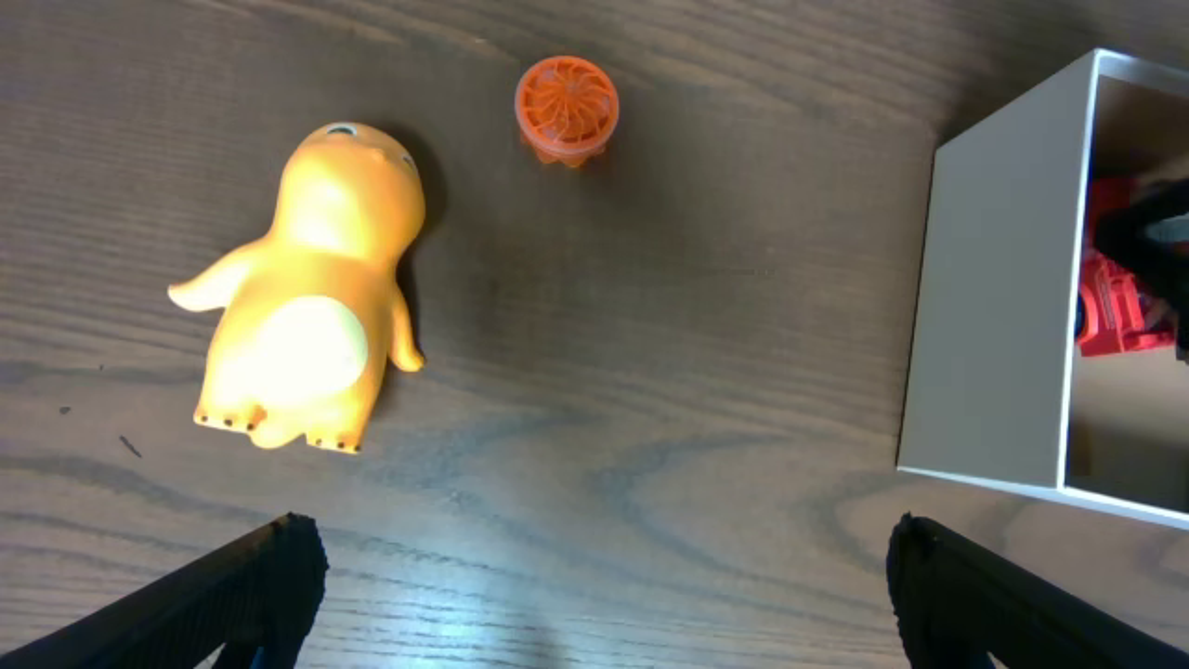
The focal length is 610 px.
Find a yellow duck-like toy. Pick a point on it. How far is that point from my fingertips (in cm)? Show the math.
Where the fingertips would meet: at (593, 550), depth ≈ 9.5 cm
Yellow duck-like toy: at (311, 333), depth ≈ 23.0 cm
Forward = object depth - fingertip depth = 23.0 - 9.5 = 13.5 cm
Right of the fingertips ≈ -10.9 cm
Down from the fingertips ≈ -3.5 cm
Distance = √(forward² + right² + down²) = √(13.5² + (-10.9)² + (-3.5)²) = 17.7 cm
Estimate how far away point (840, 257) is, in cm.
33.3
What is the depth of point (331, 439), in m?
0.237
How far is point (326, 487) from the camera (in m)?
0.283
